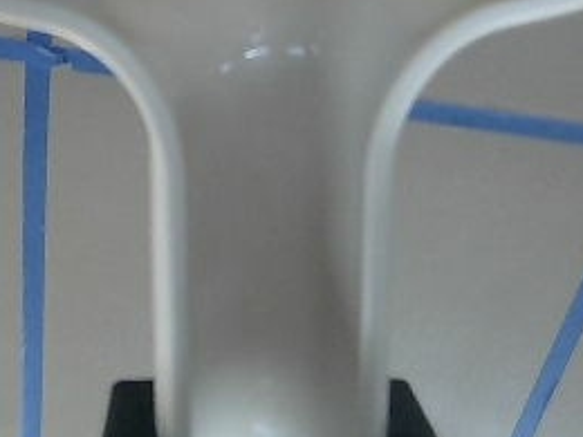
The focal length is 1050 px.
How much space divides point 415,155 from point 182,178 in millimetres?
272

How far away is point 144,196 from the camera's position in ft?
1.350

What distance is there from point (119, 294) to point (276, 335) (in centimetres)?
31.0

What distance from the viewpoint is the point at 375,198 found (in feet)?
0.467

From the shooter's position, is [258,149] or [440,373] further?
[440,373]

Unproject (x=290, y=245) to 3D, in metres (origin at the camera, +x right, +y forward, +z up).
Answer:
(0.000, 0.140, -0.004)

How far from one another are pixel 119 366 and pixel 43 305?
0.047 meters

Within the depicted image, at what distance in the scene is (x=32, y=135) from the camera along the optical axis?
0.393 m

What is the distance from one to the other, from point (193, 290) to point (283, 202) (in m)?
0.017

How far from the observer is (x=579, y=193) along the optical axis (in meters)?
0.414

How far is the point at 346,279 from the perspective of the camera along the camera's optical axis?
141 millimetres

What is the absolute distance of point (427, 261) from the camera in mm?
435

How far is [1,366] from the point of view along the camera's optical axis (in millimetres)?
467

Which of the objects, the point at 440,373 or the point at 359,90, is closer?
the point at 359,90

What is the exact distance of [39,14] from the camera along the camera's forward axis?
0.136 m

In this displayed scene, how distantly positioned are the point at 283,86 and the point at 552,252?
30.9 centimetres

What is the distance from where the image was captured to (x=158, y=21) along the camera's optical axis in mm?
141

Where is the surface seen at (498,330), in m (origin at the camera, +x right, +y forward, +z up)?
(0.087, 0.458, -0.048)

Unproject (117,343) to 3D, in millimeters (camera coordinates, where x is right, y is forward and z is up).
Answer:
(-77, 458, -55)

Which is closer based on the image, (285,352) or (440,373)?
(285,352)

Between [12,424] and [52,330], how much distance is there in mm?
67
